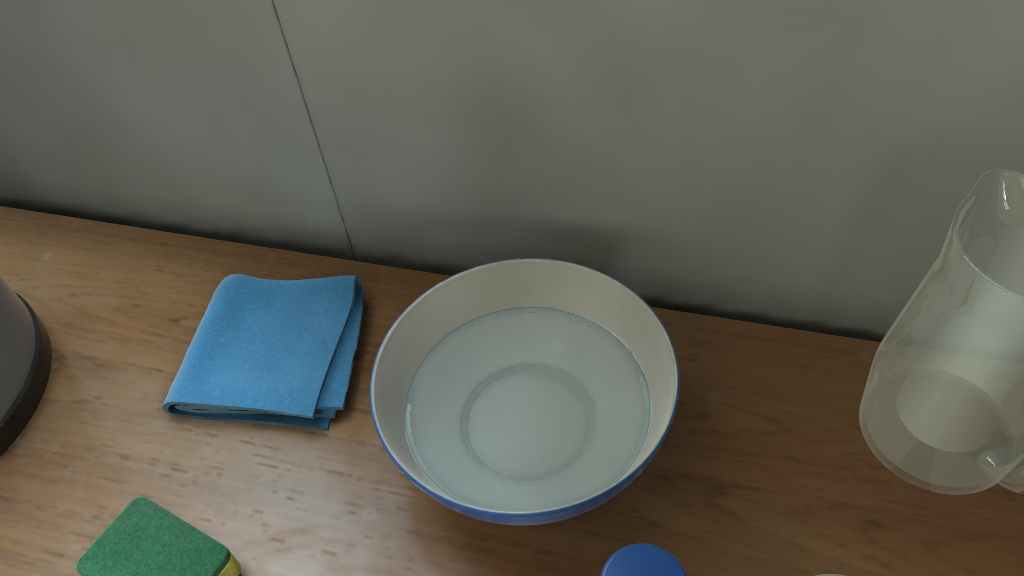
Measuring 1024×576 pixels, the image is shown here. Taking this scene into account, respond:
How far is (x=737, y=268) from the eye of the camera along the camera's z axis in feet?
2.281

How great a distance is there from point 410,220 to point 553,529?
305 mm

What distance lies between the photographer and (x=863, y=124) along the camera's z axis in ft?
1.839

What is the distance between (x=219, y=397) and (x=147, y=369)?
9.9 cm

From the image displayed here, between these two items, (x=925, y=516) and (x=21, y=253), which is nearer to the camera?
(x=925, y=516)

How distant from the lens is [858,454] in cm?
63.3

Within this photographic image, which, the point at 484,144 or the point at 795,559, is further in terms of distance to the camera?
the point at 484,144

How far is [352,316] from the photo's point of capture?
736 mm

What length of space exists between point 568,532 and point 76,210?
632mm

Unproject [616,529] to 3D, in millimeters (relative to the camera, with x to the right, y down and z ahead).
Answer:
(76, 176, 609)

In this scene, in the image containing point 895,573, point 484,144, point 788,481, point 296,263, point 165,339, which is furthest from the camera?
point 296,263

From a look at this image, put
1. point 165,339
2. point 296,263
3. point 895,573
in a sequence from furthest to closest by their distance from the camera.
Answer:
1. point 296,263
2. point 165,339
3. point 895,573

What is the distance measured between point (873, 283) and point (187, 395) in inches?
22.15

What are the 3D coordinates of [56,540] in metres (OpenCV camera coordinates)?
(-0.347, 0.192, 0.636)

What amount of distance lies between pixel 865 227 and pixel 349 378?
424mm

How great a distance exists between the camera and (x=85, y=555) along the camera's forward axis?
59.2 centimetres

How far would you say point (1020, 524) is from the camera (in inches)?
23.18

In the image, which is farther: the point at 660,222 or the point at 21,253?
the point at 21,253

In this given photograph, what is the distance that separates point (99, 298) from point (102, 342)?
0.187 ft

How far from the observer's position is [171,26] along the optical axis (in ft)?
2.150

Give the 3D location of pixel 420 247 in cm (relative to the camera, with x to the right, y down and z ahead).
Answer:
(-8.6, -3.8, 78.4)

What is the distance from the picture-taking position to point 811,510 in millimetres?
607

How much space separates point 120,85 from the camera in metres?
0.722
